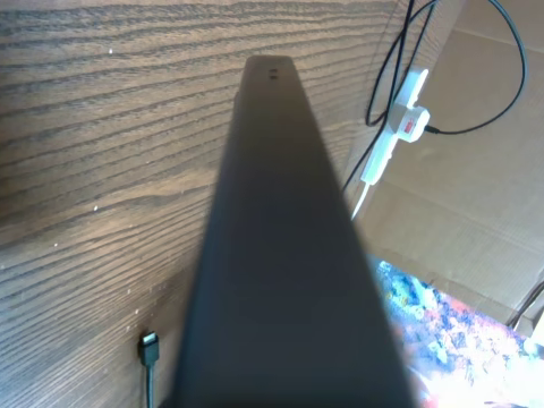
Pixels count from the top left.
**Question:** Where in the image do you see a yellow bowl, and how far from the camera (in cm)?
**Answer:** Not in view

**Question:** Okay, the surface at 183,118 versus the surface at 515,52: which one's closer to the camera?
**Answer:** The surface at 183,118

**Question:** Kindly provide the distance between the surface at 94,171 and the surface at 498,141. I need it in cm.
**Answer:** Approx. 95.2 cm

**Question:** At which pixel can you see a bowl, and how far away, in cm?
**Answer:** No bowl visible

**Question:** Where in the image do you see a connector, and how far from the camera (in cm)?
**Answer:** 150,345, 22.3 cm

